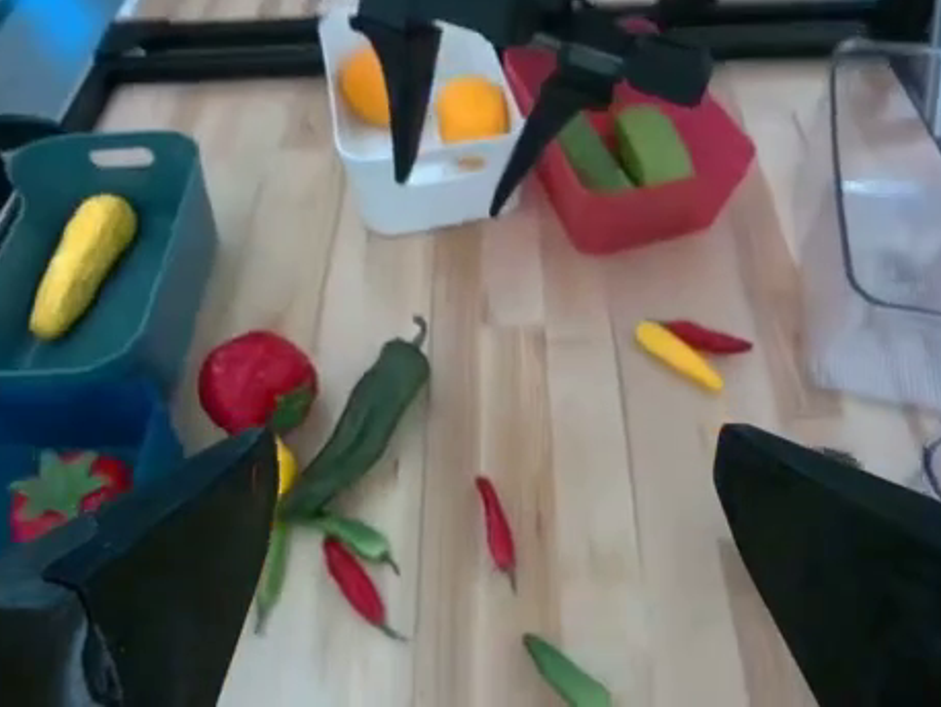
**If the red pepper at <709, 340> and the red chili at <354, 582> were swept rightward together in the camera's view, which of the red pepper at <709, 340> or the red chili at <354, 582> would be at the back, liable to be bumped from behind? Return JSON.**
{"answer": "the red chili"}

**To nudge the red pepper at <709, 340> with the gripper, which way should the gripper head, left or right, from the camera's view? Return JSON.**
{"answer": "right"}

